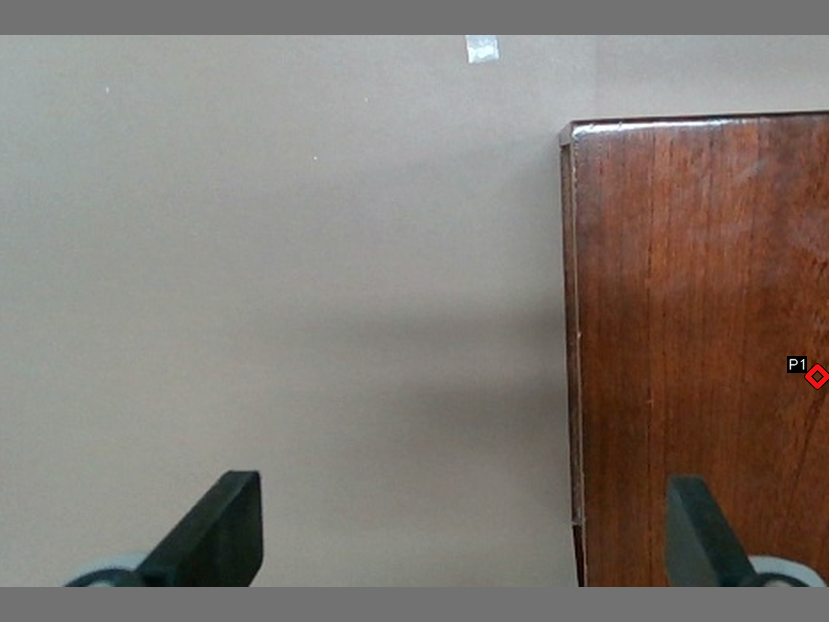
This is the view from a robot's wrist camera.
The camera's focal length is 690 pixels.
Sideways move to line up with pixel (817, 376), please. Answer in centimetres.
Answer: Right: 17.5 centimeters.
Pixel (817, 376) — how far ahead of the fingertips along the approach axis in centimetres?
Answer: 20.0 centimeters.
